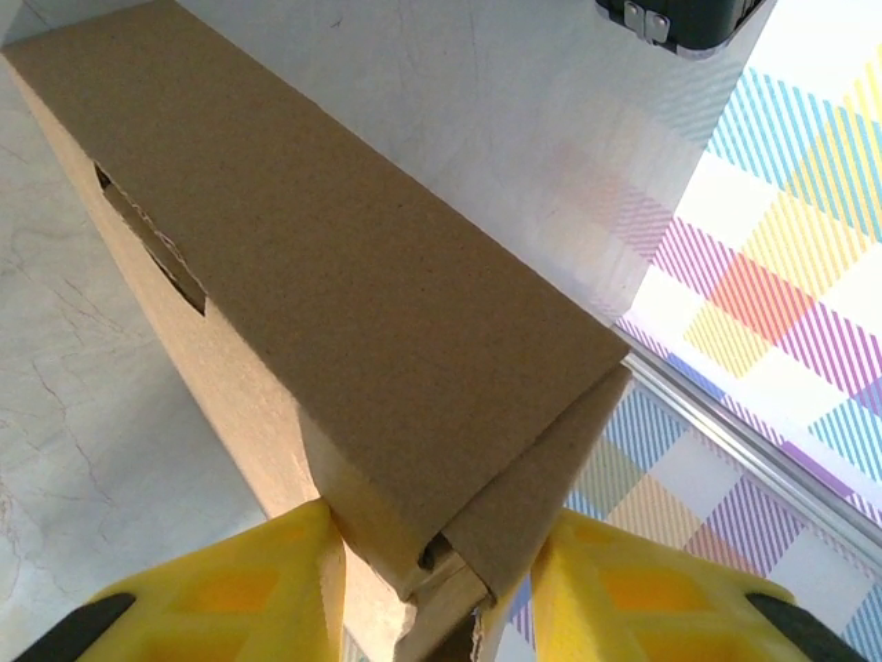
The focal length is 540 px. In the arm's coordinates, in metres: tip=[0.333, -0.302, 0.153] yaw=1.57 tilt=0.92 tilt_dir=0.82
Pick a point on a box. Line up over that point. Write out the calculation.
Box: pixel (330, 302)
Where the gripper would land: (85, 157)
Offset right in the image ~ 0.010 m
Offset up in the image ~ 0.027 m (measured in the arm's xy plane; from this camera angle, the point appears below the landing spot)
Image right, in the arm's axes = (cos(yaw), sin(yaw)) = (cos(1.57), sin(1.57)) = (0.001, 1.000)
Image up, in the arm's axes = (-sin(yaw), cos(yaw)) = (-1.000, 0.001)
Move = offset right * image right + offset up * image up = 0.010 * (0.001, 1.000) + 0.027 * (-1.000, 0.001) = (-0.027, 0.010) m
New position = tip + move = (0.333, -0.302) + (-0.027, 0.010) = (0.306, -0.292) m
Distance to move = sqrt((-0.027)**2 + 0.010**2) = 0.029 m
Already lined up (within 0.02 m)? 0.029 >= 0.02, so no
